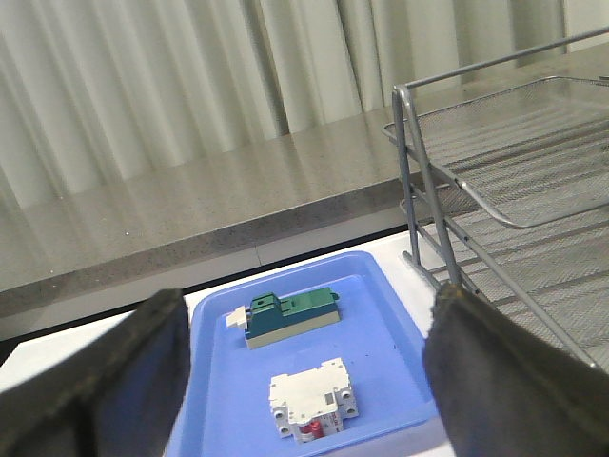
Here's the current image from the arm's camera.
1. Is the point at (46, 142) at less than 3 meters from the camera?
yes
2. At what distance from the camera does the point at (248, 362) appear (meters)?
Looks like 0.552 meters.
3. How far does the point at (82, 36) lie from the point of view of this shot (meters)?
1.157 meters, roughly.
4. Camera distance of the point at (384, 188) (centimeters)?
Its depth is about 73.9 centimeters.
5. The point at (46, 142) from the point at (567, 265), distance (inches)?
Just about 48.1 inches.
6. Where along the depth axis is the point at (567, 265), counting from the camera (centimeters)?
Its depth is about 53.9 centimeters.
